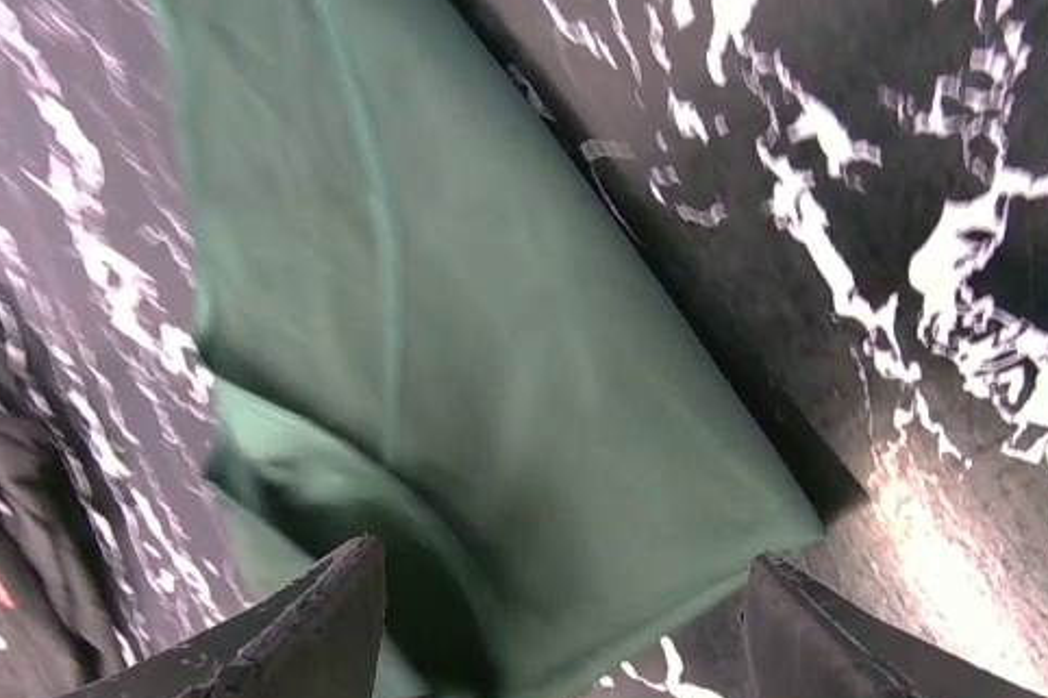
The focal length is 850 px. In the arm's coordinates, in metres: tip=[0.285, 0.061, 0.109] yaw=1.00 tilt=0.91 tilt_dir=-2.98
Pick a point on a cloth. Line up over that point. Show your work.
Cloth: pixel (462, 377)
Where the gripper would land: (803, 466)
Offset right in the image ≈ -0.125 m
Offset up in the image ≈ 0.013 m
Image right, in the arm's axes = (cos(yaw), sin(yaw)) = (cos(1.00), sin(1.00)) = (0.540, 0.841)
Image up, in the arm's axes = (-sin(yaw), cos(yaw)) = (-0.841, 0.540)
Move = offset right × image right + offset up × image up = -0.125 × (0.540, 0.841) + 0.013 × (-0.841, 0.540) = (-0.078, -0.098) m
Target = tip + move = (0.285, 0.061) + (-0.078, -0.098) = (0.207, -0.037) m
Distance to move = √((-0.078)² + (-0.098)²) = 0.125 m
Already lined up (within 0.02 m)? 0.125 ≥ 0.02, so no
